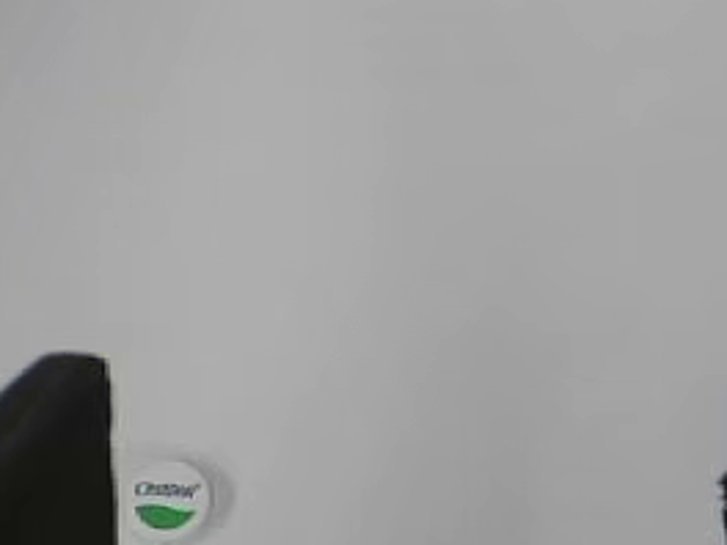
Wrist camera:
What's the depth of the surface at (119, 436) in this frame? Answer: around 52.8 centimetres
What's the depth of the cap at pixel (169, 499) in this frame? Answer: around 50.9 centimetres
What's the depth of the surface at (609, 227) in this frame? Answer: around 59.6 centimetres
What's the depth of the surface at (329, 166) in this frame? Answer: around 59.7 centimetres
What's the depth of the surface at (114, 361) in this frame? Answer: around 54.2 centimetres
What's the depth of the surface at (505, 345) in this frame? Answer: around 56.2 centimetres
